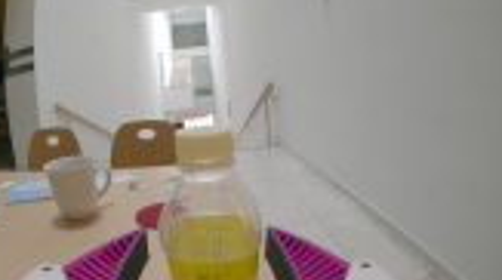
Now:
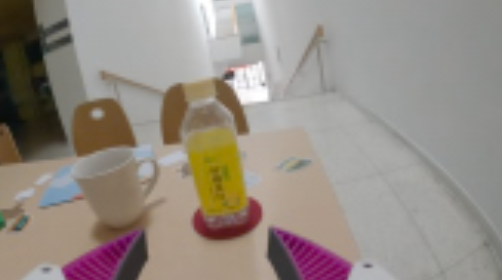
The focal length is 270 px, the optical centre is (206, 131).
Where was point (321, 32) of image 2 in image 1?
[272, 88]
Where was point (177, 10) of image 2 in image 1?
[136, 55]
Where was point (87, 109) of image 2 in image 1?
[44, 135]
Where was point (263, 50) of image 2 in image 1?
[214, 103]
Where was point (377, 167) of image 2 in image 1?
[315, 214]
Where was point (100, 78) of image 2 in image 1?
[54, 111]
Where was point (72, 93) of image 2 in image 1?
[26, 121]
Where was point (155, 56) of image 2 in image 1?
[109, 97]
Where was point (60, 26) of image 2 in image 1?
[25, 52]
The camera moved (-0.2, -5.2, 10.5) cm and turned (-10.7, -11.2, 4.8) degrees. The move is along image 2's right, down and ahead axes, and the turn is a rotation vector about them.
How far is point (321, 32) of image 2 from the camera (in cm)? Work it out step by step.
Match in image 1: (272, 88)
Lens distortion: too large to triangulate
Depth by eye: about 331.6 cm
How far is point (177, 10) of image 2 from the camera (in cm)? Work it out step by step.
Match in image 1: (136, 55)
Lens distortion: too large to triangulate
Depth by eye: about 653.2 cm
